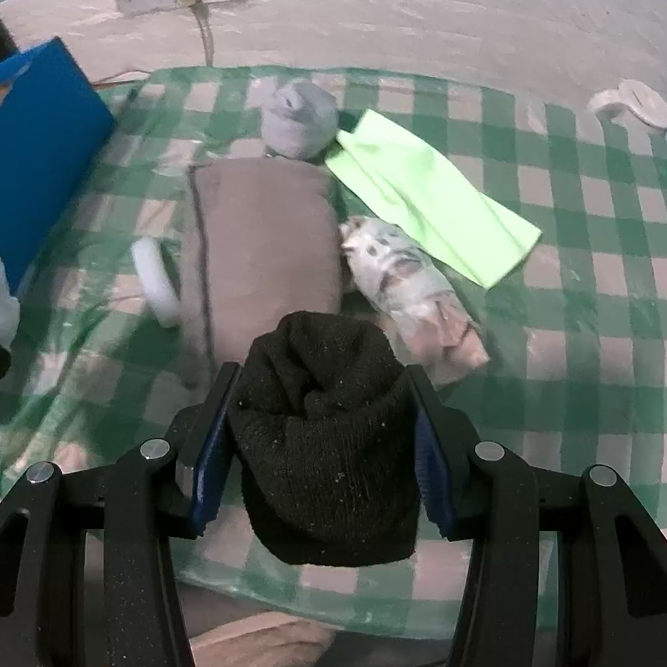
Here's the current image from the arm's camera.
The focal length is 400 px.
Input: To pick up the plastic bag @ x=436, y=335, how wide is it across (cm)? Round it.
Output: 4
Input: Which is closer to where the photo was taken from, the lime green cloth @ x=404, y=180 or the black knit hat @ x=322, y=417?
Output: black knit hat
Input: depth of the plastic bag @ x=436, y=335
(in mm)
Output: 199
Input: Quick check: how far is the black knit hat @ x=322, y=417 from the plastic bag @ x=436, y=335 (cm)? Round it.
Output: 12
